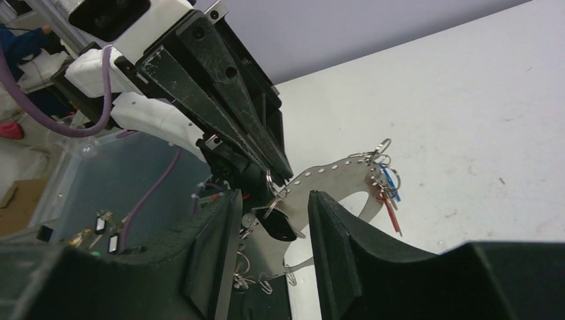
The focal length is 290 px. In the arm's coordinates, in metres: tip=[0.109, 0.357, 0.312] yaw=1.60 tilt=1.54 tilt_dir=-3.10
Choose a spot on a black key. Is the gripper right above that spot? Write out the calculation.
Black key: pixel (279, 225)
Going straight down, the gripper lands at: (345, 312)
Gap right in the picture ≈ -0.019 m
Gap up in the picture ≈ 0.019 m
Picture right, in the arm's axes = (cos(yaw), sin(yaw)) = (cos(1.60), sin(1.60)) = (-0.029, 1.000)
Picture up, in the arm's axes = (-sin(yaw), cos(yaw)) = (-1.000, -0.029)
Move = gap right × picture right + gap up × picture up = -0.019 × (-0.029, 1.000) + 0.019 × (-1.000, -0.029) = (-0.018, -0.020) m
Target = tip + move = (0.109, 0.357) + (-0.018, -0.020) = (0.091, 0.337) m
Distance to move = √((-0.018)² + (-0.020)²) = 0.027 m
Lined up (within 0.02 m)? 0.027 ≥ 0.02, so no
